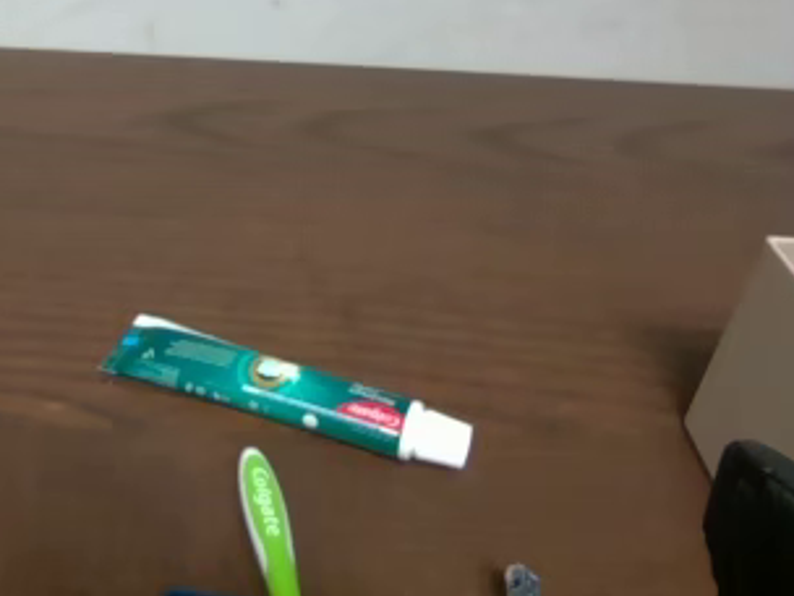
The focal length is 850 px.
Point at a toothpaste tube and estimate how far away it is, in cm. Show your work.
Position in the image: (171, 356)
Opposite edges: (123, 342), (468, 445)
Size in pixels = √((468 - 123)² + (445 - 342)²) = 360 px
Real size ≈ 14.0 cm
Depth = focal length · real size / size in pixels = 850 · 14.0 / 360 = 33.1 cm
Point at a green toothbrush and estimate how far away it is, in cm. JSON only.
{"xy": [259, 484], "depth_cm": 27.8}
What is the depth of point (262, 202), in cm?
45.7
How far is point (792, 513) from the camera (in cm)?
7.9
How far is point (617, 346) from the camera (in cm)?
37.7
